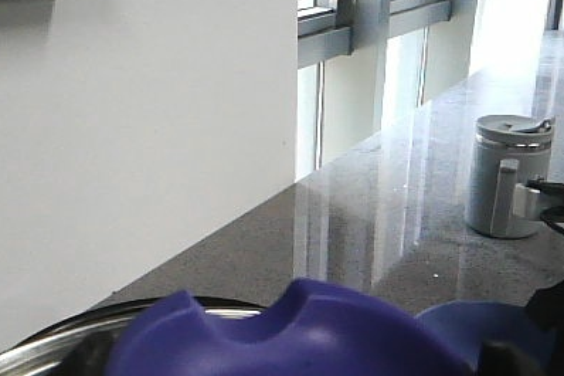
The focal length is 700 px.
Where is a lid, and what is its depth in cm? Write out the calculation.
Pixel: (498, 128)
Opposite edges: (476, 129), (553, 129)
Size in pixels = 553 - 476 = 77 px
True size ≈ 8.1 cm
Distance = focal length × true size / size in pixels = 700 × 8.1 / 77 = 73.6 cm
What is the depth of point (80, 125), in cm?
57.2
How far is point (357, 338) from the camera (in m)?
0.111
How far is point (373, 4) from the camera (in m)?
1.691
